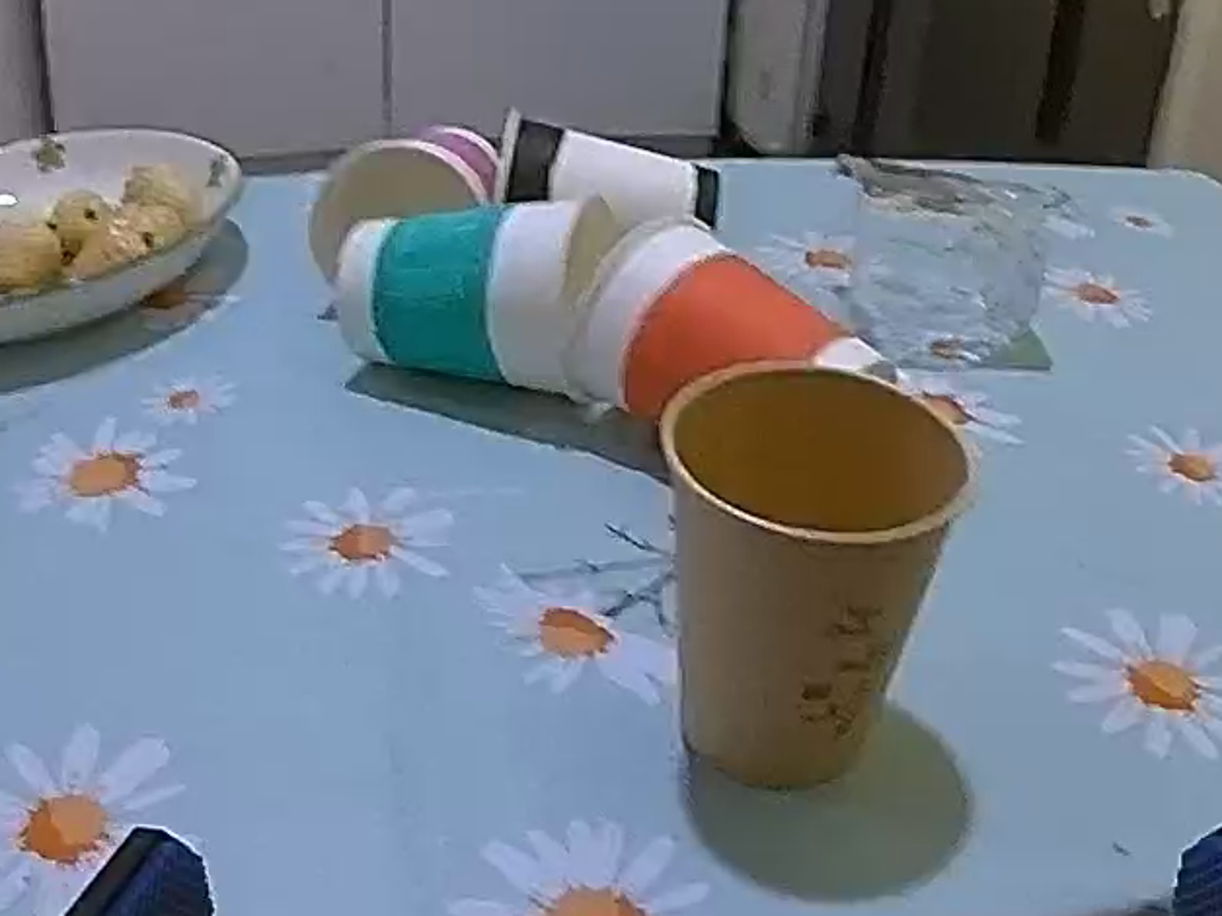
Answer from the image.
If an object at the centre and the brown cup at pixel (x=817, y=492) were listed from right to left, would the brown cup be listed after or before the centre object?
before
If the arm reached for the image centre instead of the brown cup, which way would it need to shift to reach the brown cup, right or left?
right
